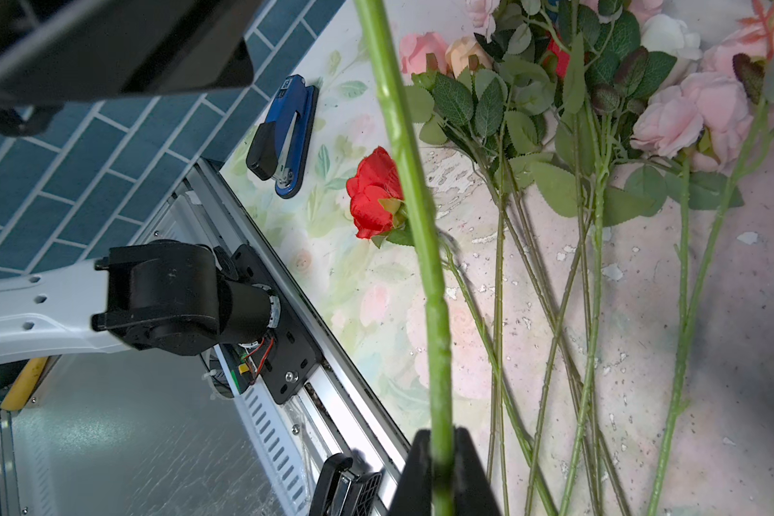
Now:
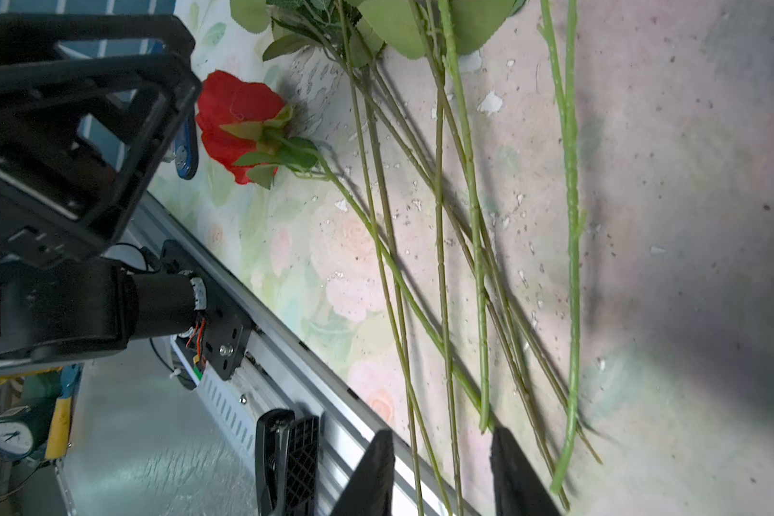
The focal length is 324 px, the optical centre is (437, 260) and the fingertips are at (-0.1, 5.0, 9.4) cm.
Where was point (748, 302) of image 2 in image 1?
out of view
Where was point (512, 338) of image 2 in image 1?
[596, 469]
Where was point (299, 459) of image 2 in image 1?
[359, 513]
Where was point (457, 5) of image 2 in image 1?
[607, 192]
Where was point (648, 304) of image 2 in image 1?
[714, 480]
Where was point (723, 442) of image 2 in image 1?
out of view
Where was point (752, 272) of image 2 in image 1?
out of view
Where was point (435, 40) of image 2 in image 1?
[588, 214]
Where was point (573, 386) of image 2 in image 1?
out of view
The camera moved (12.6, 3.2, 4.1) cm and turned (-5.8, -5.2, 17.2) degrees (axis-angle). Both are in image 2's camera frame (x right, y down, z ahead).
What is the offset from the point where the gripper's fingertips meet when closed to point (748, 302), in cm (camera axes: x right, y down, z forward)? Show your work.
In image 1: out of view, so can't triangulate
Estimated depth ~ 14.8 cm
Right of the camera = (x - centre x) * depth / focal length = (748 - 437) * 14.8 / 324 = 14.2 cm
Down from the camera = (y - centre y) * depth / focal length = (302 - 260) * 14.8 / 324 = 1.9 cm
From the fingertips = (right, down, depth) - fingertips = (14.2, 1.9, 14.8) - (-0.1, 5.0, 9.4) = (14.3, -3.1, 5.4) cm
Between the fingers? no
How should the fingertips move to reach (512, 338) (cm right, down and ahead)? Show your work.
In image 1: (596, 469)
Lens distortion: small
Without the rotation = (596, 469) rotated by (5.8, 5.2, -17.2) degrees = (676, 376)
Disparity in x = 676 - 512 = 164 px
Pixels from centre = 676 - 437 = 239 px
Depth = (focal length * move right - pixels from centre * move ahead) / disparity = (324 * 12.6 - 239 * 4.1) / 164 = (4082.4 - 979.9) / 164 = 3102.5 / 164 = 18.9 cm
Right of the camera ~ 4.3 cm
Down from the camera ~ 4.2 cm
From the fingertips = (right, down, depth) - fingertips = (4.3, 4.2, 18.9) - (-0.1, 5.0, 9.4) = (4.4, -0.8, 9.5) cm
Between the fingers? no
